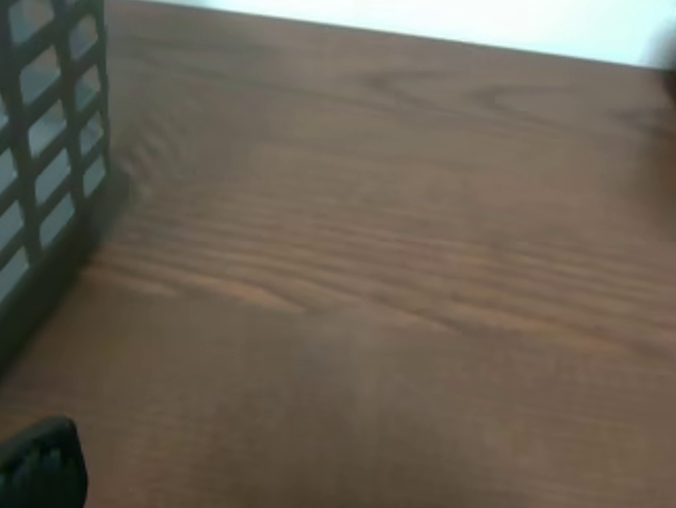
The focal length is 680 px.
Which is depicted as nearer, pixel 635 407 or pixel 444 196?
pixel 635 407

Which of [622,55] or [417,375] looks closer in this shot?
[417,375]

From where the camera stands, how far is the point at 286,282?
34.6 centimetres

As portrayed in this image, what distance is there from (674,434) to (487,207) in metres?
0.17

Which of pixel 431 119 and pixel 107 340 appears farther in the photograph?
pixel 431 119

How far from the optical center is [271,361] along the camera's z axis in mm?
307

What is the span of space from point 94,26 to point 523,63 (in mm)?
384

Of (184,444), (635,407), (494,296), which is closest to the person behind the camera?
(184,444)

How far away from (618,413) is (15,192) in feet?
0.86

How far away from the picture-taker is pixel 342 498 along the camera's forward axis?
259mm

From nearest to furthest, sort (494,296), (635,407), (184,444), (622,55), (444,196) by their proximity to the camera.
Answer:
(184,444)
(635,407)
(494,296)
(444,196)
(622,55)

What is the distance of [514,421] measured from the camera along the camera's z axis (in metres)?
0.29

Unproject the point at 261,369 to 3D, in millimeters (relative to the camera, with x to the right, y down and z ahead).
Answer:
(-33, 50, 304)

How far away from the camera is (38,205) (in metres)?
0.28

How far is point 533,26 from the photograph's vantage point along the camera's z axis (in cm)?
57.1

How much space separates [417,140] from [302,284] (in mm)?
160

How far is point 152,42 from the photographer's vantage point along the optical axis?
0.55 metres

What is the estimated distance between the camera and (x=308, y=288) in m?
0.34

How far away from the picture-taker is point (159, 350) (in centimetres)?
30.9

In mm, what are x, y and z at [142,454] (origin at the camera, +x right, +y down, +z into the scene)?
(-74, 77, 271)

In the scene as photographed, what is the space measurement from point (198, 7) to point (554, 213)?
1.258ft

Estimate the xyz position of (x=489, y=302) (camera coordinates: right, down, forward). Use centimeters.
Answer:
(7.8, 2.5, 34.1)

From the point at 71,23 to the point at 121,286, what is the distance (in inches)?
4.99
